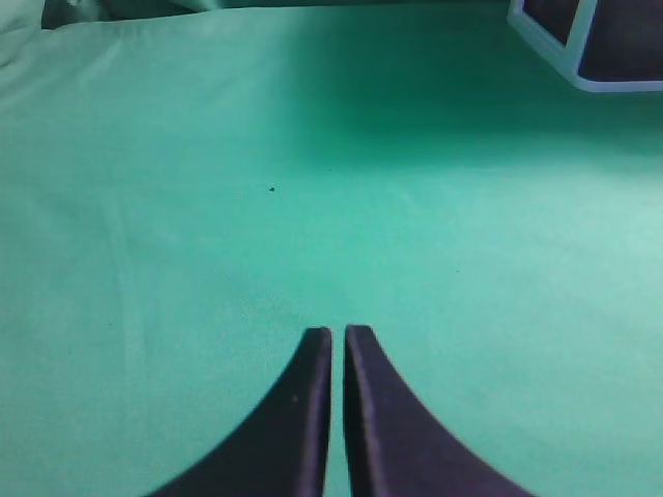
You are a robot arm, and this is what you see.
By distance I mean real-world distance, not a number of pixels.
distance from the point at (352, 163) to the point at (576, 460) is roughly 261 mm
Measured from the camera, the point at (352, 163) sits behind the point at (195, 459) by 187 mm.
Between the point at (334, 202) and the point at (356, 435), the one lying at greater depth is the point at (334, 202).
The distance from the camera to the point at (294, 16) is 683 mm.
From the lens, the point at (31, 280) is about 313 mm away.
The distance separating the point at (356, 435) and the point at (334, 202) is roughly 296 mm.
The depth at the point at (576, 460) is 228 mm.
